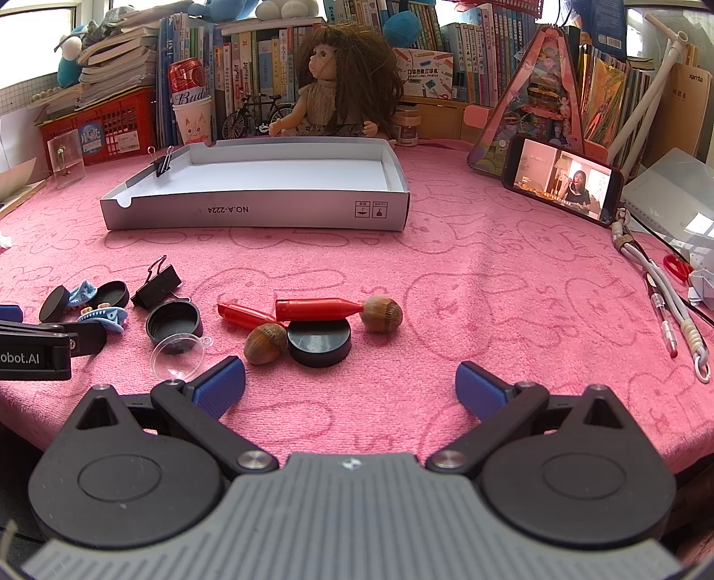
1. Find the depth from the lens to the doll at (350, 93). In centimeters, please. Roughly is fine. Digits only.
46
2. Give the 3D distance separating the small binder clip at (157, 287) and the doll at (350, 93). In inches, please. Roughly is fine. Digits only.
16
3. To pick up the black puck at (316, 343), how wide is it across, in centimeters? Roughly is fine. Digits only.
3
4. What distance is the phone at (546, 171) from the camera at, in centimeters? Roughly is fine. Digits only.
37
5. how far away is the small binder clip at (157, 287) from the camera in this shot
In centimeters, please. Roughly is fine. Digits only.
19
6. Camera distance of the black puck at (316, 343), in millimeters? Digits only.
162
